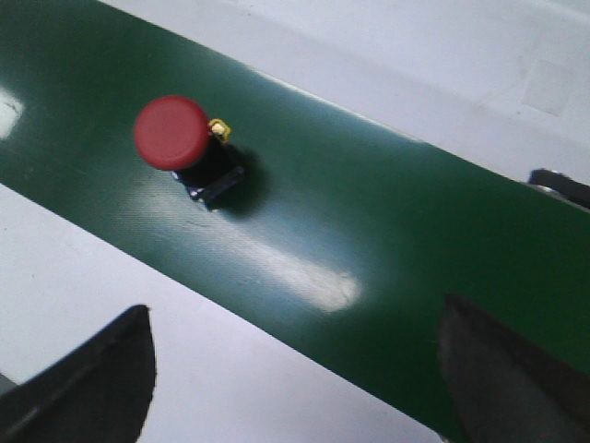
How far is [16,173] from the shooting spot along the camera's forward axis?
0.991 feet

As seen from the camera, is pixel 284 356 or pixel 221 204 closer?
pixel 221 204

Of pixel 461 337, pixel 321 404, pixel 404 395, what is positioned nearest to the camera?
pixel 461 337

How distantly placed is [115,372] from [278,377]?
25.1 cm

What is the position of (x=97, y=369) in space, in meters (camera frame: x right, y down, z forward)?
(-0.036, 0.029, 0.084)

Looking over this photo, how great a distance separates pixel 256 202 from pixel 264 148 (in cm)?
3.5

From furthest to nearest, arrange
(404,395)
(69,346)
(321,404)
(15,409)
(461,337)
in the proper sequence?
1. (69,346)
2. (321,404)
3. (404,395)
4. (461,337)
5. (15,409)

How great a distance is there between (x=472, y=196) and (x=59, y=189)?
25.7cm

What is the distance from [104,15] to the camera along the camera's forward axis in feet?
1.05

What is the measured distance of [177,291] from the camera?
13.64 inches

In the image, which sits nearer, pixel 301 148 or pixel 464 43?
pixel 301 148

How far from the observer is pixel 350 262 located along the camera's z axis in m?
0.27

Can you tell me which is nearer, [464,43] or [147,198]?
[147,198]

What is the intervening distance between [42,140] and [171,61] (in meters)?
0.10

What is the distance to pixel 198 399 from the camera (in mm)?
329

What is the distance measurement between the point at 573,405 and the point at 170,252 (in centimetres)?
24.3

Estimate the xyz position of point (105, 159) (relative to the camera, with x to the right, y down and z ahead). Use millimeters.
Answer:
(-121, -33, 297)

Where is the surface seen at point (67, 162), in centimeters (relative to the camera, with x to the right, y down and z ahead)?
(-14.7, -3.1, 29.9)

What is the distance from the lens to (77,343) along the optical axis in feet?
1.14

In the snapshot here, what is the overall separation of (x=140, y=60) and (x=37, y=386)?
0.892 feet

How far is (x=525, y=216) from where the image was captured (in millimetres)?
260

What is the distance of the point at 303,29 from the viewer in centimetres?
37.5

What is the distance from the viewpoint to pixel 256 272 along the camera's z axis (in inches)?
10.69
